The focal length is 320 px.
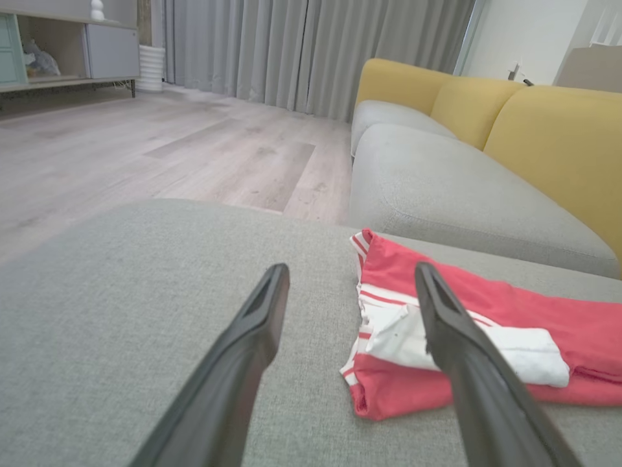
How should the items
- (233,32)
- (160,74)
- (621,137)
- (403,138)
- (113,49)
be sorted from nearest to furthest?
(621,137) < (403,138) < (113,49) < (160,74) < (233,32)

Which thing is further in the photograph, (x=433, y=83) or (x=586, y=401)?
(x=433, y=83)

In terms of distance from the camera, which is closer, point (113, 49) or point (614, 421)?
point (614, 421)

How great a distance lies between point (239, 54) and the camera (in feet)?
10.959

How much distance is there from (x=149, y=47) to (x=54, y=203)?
2.214 m

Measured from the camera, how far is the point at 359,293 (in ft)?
0.836

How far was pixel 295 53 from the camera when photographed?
3276mm

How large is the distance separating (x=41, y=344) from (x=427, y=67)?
369.5cm

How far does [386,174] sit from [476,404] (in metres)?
0.753

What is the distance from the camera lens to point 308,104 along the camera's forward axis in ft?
11.379

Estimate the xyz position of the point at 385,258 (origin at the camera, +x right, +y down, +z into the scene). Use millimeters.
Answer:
(63, 21, 263)

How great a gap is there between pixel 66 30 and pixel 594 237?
2776mm

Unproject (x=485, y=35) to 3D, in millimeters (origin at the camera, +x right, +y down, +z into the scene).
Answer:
(1430, -1640, 2474)

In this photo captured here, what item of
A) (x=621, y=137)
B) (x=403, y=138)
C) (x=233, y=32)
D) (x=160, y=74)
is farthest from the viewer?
(x=233, y=32)

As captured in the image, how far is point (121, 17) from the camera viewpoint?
2696 millimetres

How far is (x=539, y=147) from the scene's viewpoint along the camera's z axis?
1043 mm

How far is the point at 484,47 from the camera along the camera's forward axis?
2445 millimetres

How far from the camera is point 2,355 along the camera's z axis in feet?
0.652

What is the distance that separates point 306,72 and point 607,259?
130.37 inches

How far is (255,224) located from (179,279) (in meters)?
0.132

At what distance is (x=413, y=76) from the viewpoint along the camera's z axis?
253.6cm

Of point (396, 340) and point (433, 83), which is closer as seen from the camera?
point (396, 340)

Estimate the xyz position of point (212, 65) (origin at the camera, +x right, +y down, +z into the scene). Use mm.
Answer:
(-996, -1718, 3422)
